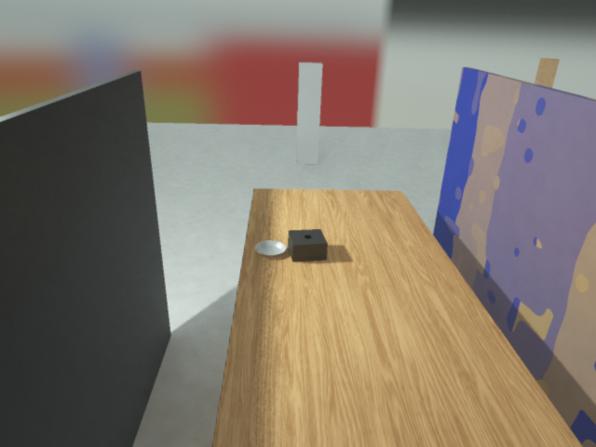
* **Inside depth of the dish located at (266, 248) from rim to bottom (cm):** 1.2
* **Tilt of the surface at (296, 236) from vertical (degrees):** 89
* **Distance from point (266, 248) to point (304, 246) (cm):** 12.1
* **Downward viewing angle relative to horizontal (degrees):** 25
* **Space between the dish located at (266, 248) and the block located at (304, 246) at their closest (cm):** 0.9
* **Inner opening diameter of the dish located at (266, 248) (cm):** 7.7
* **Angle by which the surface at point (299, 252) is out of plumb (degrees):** 0
